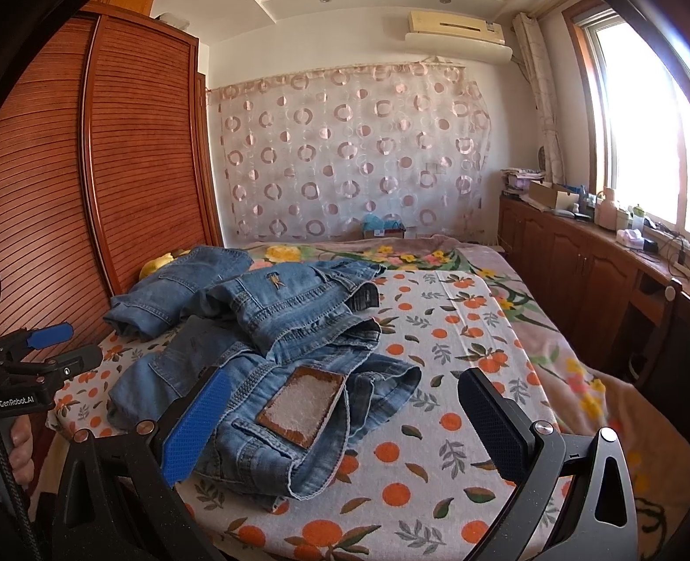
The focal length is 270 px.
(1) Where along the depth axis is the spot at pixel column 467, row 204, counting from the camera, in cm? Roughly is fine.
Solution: 198 centimeters.
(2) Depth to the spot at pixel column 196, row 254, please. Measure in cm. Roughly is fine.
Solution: 51 centimeters.
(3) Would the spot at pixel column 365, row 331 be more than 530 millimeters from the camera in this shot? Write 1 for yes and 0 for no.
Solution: 0
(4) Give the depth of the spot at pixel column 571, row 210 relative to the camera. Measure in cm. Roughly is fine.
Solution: 122 centimeters.
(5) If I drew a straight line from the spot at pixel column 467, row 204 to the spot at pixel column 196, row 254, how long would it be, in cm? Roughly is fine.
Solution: 201 centimeters.
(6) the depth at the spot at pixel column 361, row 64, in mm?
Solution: 1670 millimeters.
